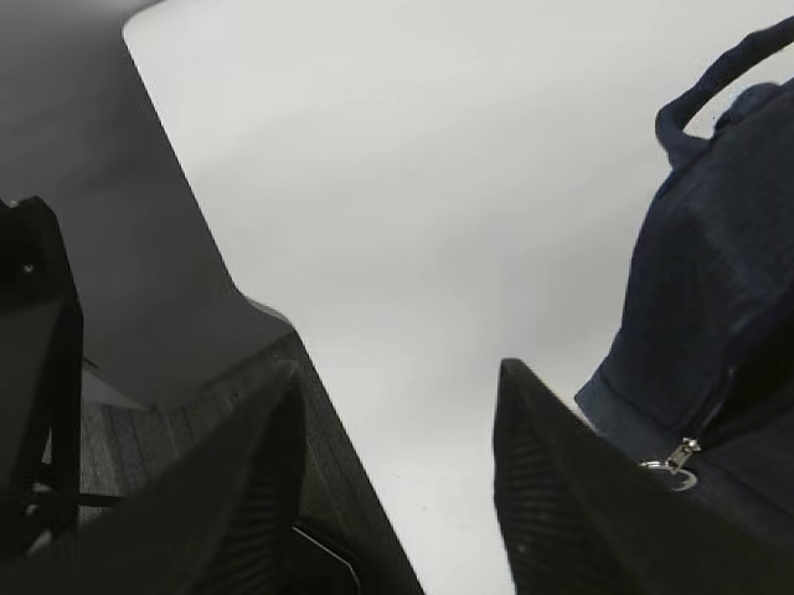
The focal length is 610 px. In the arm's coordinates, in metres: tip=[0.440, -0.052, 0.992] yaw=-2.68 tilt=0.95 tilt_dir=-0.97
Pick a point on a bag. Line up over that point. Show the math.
Bag: at (690, 393)
Where the gripper would land: (475, 537)
Offset right in the picture ~ 0.089 m
Offset up in the picture ~ 0.034 m
Picture right, in the arm's axes = (cos(yaw), sin(yaw)) = (cos(-2.68), sin(-2.68)) = (-0.895, -0.445)
Picture up, in the arm's axes = (-sin(yaw), cos(yaw)) = (0.445, -0.895)
Move = offset right * picture right + offset up * picture up = 0.089 * (-0.895, -0.445) + 0.034 * (0.445, -0.895) = (-0.065, -0.070) m
Goal = tip + move = (0.440, -0.052) + (-0.065, -0.070) = (0.375, -0.122) m
Distance to move = sqrt((-0.065)**2 + (-0.070)**2) = 0.096 m
Lined up already (within 0.02 m)? 0.096 >= 0.02, so no
